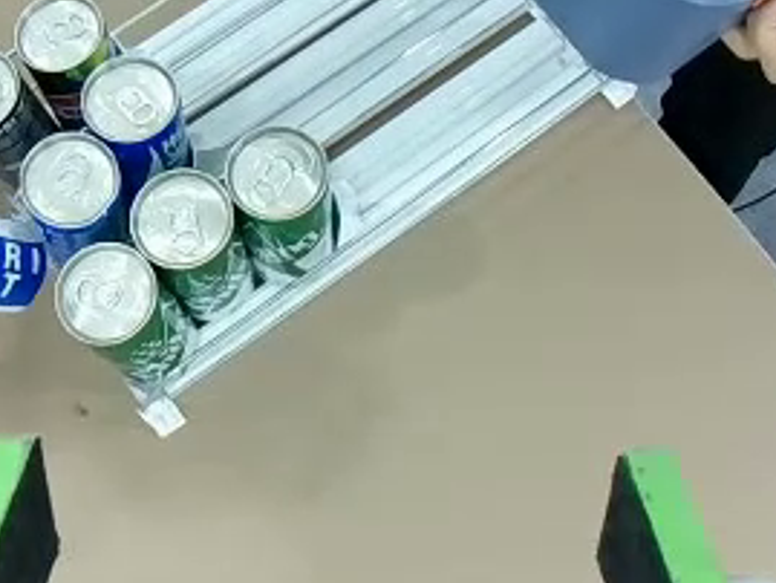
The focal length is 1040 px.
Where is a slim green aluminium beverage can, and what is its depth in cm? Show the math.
Position in the image: (275, 163)
Edge pixels: (244, 214), (331, 185)
Size in pixels = √((331 - 244)² + (214 - 185)²) = 92 px
True size ≈ 4.6 cm
Depth = focal length × true size / size in pixels = 1040 × 4.6 / 92 = 52.0 cm
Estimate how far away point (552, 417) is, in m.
0.604
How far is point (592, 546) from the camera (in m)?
0.576
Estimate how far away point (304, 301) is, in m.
0.636
